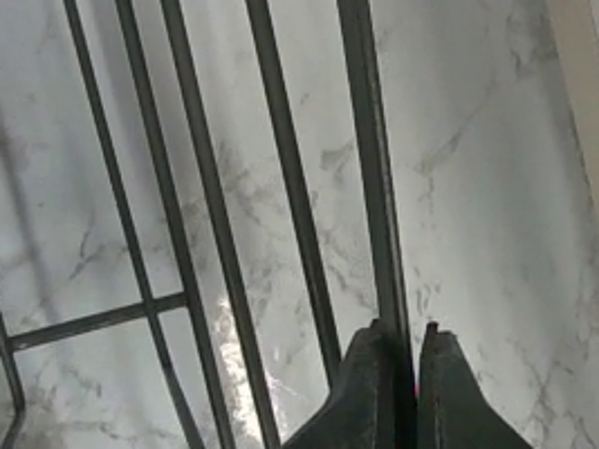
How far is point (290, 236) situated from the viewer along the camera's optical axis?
0.232 meters

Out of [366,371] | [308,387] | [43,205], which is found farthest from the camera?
[308,387]

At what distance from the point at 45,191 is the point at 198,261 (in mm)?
39

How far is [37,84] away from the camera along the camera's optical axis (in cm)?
21.2

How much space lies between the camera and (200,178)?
22.4cm

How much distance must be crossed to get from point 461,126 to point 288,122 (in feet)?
0.162

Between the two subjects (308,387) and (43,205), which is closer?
(43,205)

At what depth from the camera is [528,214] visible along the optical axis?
250 mm

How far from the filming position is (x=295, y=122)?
0.229m

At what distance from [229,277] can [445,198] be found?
63 mm

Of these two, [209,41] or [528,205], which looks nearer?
[209,41]

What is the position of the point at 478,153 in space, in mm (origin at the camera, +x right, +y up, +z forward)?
(51, 20, 244)

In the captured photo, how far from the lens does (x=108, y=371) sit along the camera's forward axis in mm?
223

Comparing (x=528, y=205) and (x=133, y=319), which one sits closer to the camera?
(x=133, y=319)

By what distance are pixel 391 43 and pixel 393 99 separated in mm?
15

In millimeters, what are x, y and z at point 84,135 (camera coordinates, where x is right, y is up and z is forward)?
(-50, 21, 216)

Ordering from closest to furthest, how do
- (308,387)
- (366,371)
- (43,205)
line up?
1. (366,371)
2. (43,205)
3. (308,387)

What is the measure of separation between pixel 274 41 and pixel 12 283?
0.086m

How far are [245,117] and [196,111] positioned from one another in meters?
0.012

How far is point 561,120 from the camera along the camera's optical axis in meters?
0.250

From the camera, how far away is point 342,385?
0.117 meters

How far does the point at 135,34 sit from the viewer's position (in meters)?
0.216

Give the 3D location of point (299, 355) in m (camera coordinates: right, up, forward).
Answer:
(0.001, -0.035, 0.235)
